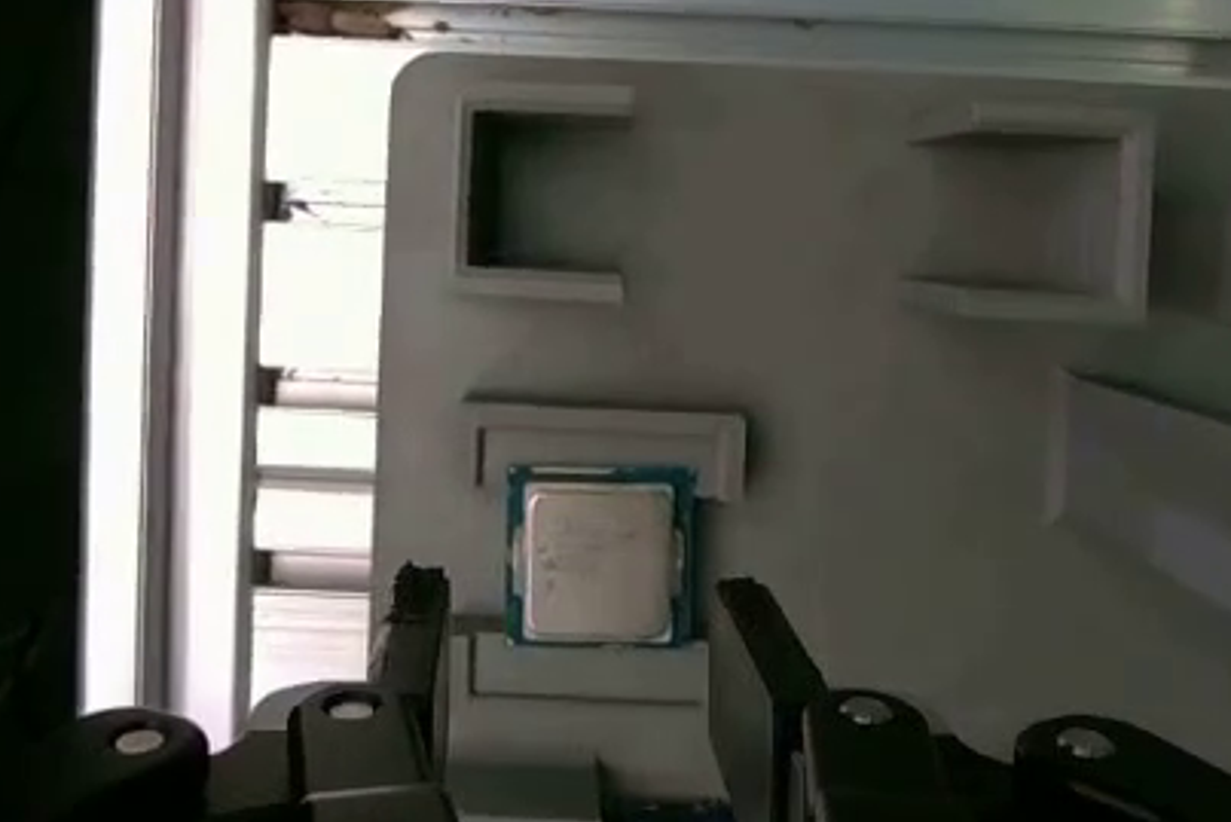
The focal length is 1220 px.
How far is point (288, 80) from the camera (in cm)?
26.0
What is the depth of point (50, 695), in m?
1.13
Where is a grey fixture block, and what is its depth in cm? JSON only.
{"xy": [1037, 187], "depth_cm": 25.0}
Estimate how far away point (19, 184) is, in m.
1.11
